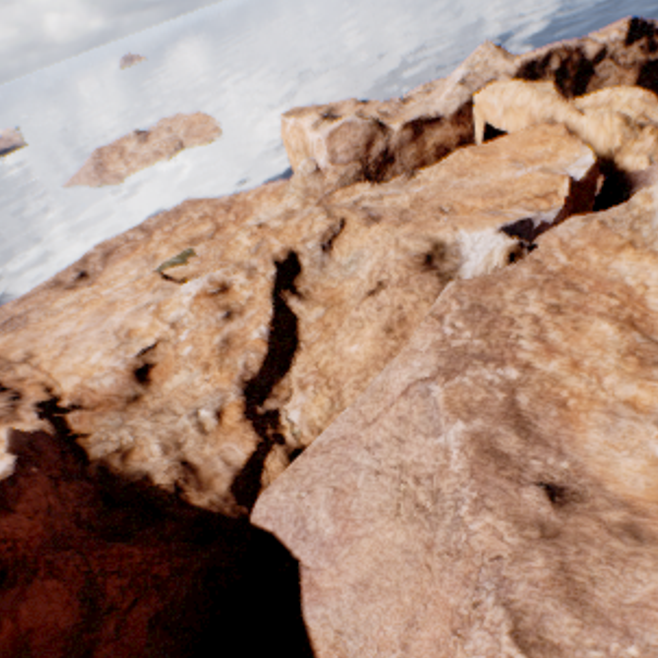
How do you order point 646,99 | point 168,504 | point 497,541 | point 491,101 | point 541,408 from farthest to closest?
1. point 491,101
2. point 646,99
3. point 168,504
4. point 541,408
5. point 497,541

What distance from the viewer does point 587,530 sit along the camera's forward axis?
18106 mm

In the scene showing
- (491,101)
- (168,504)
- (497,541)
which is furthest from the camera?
(491,101)

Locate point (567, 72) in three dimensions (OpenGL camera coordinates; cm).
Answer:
(2348, 2425, -7031)

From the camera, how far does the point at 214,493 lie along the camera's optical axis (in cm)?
2853

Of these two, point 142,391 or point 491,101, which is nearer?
point 142,391

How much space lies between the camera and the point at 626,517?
18314 mm

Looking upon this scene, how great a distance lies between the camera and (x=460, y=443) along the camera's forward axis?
73.0 feet

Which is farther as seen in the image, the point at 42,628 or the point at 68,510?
the point at 68,510

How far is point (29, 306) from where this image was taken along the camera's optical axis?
5454 cm

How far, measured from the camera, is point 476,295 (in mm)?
30253

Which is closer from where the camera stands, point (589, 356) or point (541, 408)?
point (541, 408)

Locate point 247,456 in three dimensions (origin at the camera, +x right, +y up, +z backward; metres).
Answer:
(-3.50, -5.76, -30.68)

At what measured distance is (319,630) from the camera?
21063mm

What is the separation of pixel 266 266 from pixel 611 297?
21.3 metres

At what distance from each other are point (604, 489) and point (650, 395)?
4.81m

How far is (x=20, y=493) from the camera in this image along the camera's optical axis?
2164 centimetres

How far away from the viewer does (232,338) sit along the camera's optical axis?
125ft

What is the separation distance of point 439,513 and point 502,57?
206 ft

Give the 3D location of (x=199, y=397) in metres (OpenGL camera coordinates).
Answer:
(-6.21, -3.59, -34.85)

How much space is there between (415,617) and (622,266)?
1919 centimetres

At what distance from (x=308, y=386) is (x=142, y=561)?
537 inches

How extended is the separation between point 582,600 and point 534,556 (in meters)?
1.92
